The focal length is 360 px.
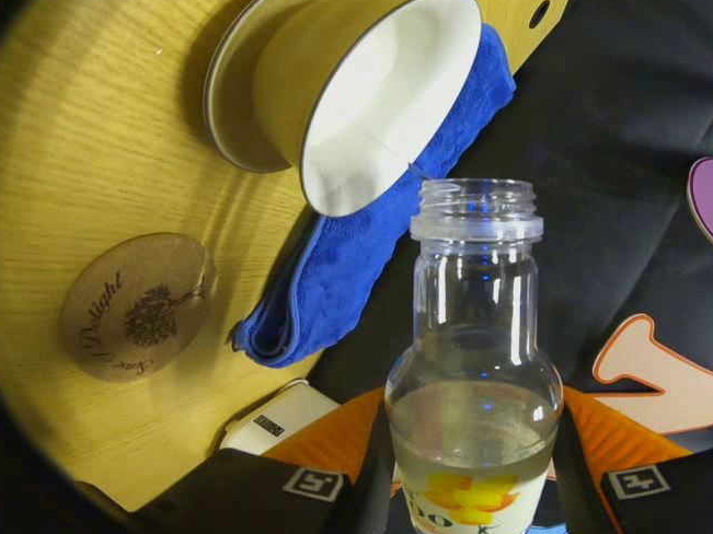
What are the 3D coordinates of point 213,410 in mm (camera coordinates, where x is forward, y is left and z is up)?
(378, 194, -198)

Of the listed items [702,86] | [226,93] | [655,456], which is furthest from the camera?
[702,86]

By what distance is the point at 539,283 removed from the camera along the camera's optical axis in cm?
41.4

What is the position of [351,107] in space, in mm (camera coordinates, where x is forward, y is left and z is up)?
(147, 7, 81)

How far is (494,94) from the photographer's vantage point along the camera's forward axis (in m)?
0.32

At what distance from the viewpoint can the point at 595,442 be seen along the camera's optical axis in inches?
2.92

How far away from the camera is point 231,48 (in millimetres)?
103

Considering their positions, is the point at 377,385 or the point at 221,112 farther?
the point at 377,385

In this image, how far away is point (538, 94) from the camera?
1.400 feet

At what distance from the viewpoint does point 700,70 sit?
243 millimetres

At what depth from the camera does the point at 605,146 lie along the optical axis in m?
0.38

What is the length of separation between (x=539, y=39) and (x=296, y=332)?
22.37 inches

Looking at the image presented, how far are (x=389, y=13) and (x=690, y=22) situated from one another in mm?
595

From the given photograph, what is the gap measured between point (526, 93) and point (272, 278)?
1.560 feet

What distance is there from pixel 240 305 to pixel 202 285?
0.07 m

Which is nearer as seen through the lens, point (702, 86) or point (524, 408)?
point (524, 408)

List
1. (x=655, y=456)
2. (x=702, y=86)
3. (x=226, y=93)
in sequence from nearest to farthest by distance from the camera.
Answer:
(x=655, y=456)
(x=226, y=93)
(x=702, y=86)

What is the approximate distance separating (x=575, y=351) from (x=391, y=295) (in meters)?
0.27

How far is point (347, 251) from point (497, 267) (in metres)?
0.26

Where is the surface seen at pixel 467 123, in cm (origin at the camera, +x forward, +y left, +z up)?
(33.9, -11.3, 18.0)

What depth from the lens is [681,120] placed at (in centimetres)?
30.1

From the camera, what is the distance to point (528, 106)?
0.43 metres

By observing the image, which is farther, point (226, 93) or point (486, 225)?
point (226, 93)
